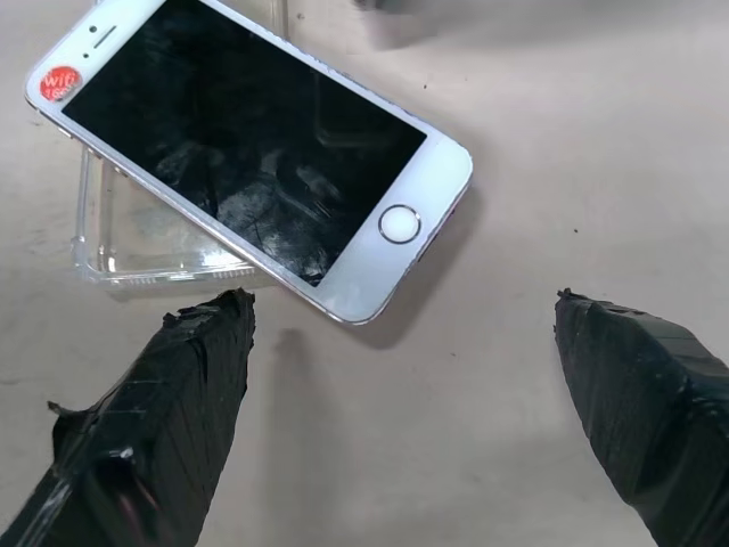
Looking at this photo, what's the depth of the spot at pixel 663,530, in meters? ~0.064 meters
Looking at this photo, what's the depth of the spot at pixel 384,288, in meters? ~0.104 meters
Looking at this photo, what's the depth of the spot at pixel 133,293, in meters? ~0.124 meters
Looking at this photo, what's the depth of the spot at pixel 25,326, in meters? ~0.123 meters
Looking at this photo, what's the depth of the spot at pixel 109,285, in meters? ~0.125 meters
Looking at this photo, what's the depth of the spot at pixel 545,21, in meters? ~0.137 meters
